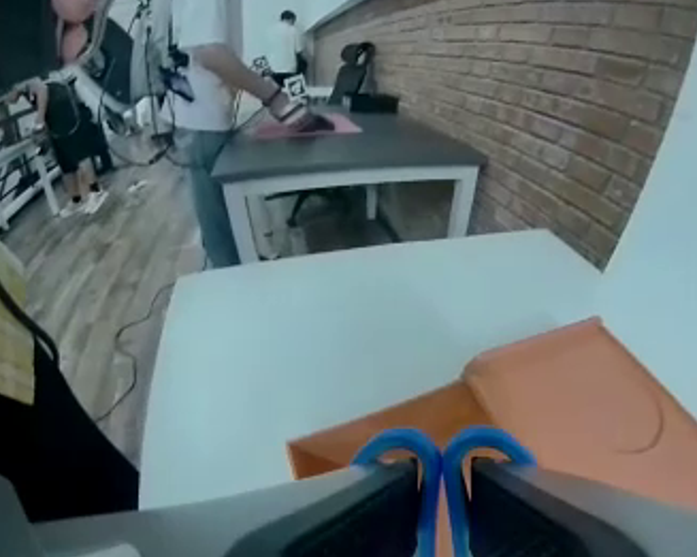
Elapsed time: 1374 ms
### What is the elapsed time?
The elapsed time is 1374 ms.

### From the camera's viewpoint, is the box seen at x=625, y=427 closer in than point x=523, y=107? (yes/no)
yes

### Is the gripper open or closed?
Closed or nearly closed

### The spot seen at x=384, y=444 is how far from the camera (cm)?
10.9cm

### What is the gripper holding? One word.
Nothing

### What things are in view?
Open orange box, tables, people, office chair, brick wall, cables

